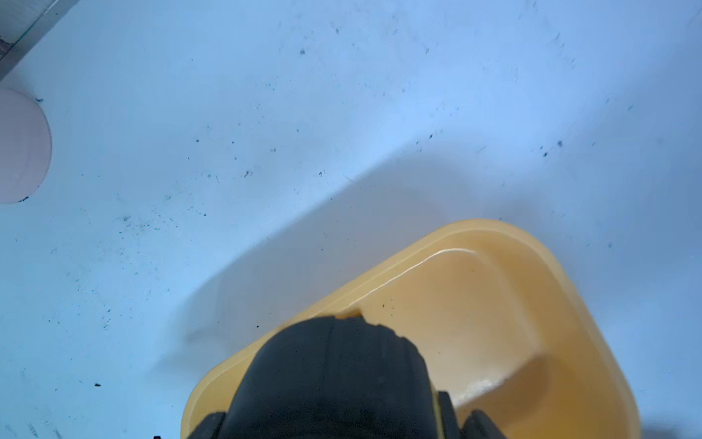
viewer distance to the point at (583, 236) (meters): 0.23
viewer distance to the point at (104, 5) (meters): 0.28
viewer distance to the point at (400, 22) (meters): 0.25
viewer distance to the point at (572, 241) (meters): 0.23
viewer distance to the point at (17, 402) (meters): 0.28
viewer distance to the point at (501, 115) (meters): 0.24
